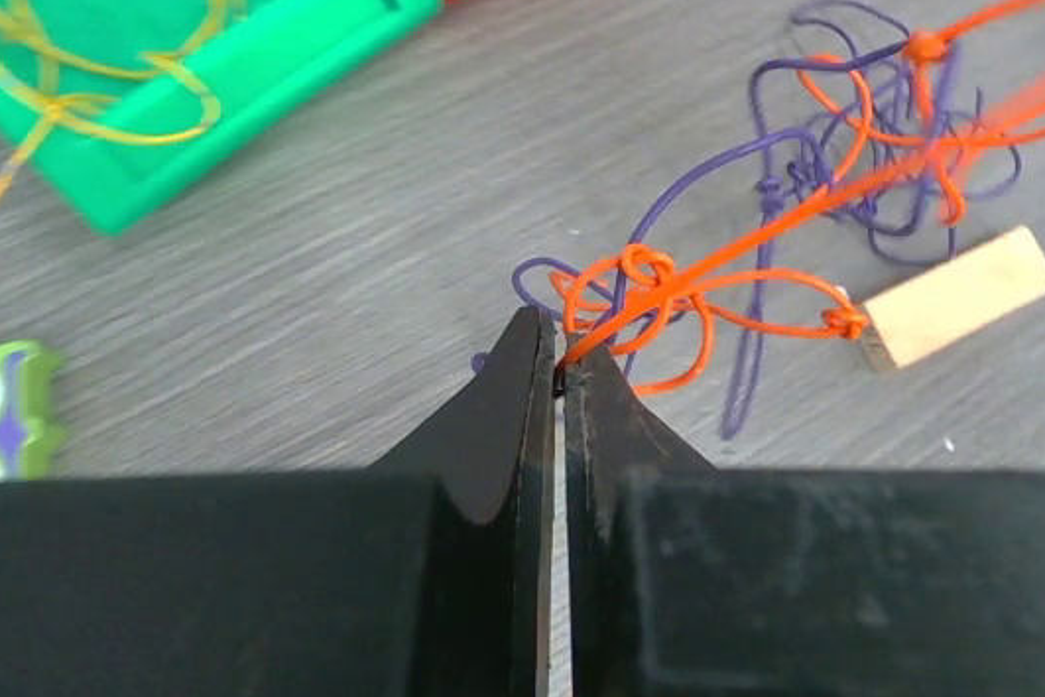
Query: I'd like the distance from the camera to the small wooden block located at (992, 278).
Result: About 29.5 cm
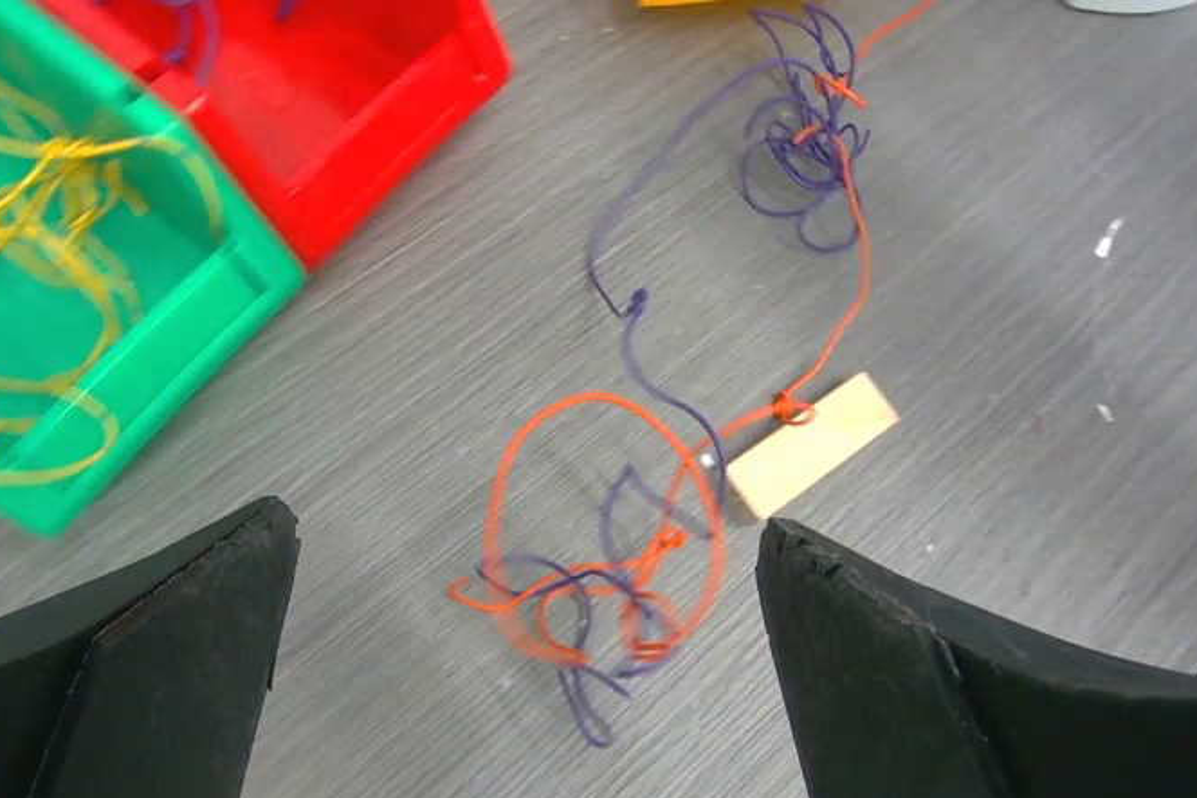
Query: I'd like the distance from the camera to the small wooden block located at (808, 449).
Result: About 30.1 cm
